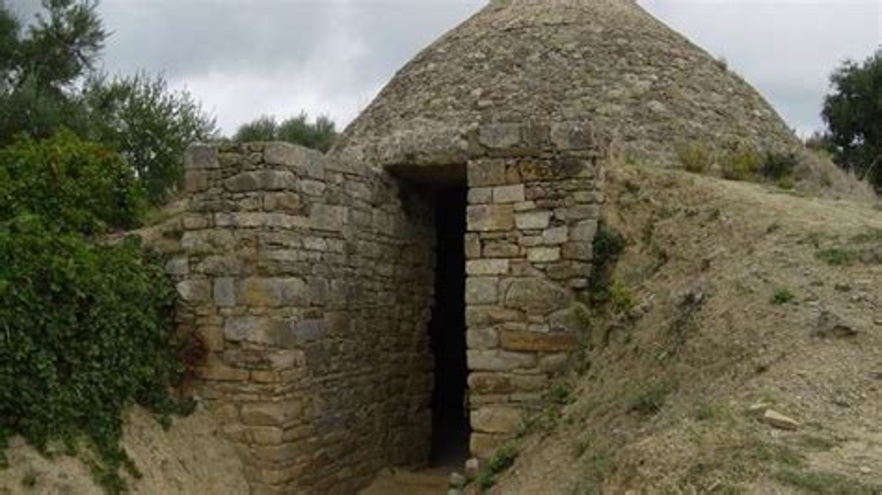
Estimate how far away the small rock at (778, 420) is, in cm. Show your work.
Edges: (762, 412), (797, 428)
Actual size ≈ 18.6 cm
Size in the image = √((797 - 762)² + (428 - 412)²) = 38 px
Focal length ≈ 900 px
Depth = focal length × actual size / size in the image = 900 × 18.6 / 38 = 440.5 cm
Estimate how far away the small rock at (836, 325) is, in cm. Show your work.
Edges: (813, 330), (859, 331)
Actual size ≈ 26.6 cm
Size in the image = √((859 - 813)² + (331 - 330)²) = 46 px
Depth = focal length × actual size / size in the image = 900 × 26.6 / 46 = 520.4 cm
